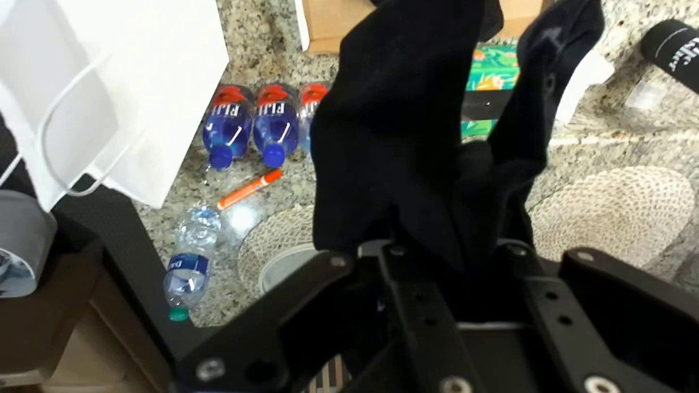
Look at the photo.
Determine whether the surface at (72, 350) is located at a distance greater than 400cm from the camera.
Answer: no
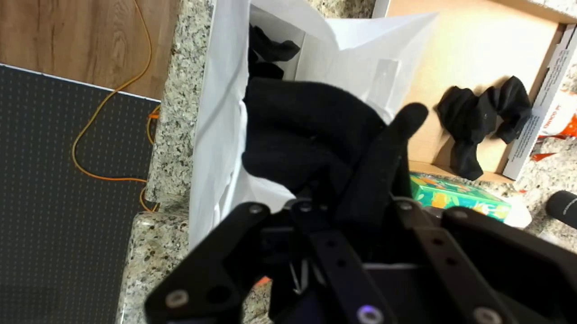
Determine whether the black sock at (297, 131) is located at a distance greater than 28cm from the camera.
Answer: no
